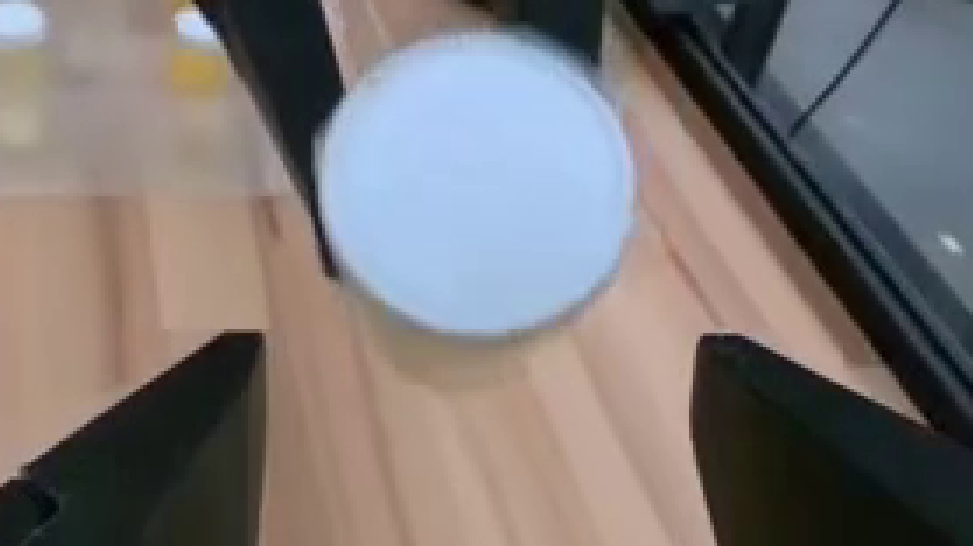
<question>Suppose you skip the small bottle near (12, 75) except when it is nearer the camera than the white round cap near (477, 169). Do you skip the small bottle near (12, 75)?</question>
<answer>Yes.</answer>
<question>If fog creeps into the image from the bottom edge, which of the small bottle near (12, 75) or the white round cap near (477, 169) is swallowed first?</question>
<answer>The white round cap.</answer>
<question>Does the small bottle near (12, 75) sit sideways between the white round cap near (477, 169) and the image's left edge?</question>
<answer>Yes.</answer>
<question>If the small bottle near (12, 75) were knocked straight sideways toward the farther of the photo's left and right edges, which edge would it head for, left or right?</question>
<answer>Right.</answer>
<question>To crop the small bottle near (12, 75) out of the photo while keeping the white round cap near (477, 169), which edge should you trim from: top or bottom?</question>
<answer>Top.</answer>
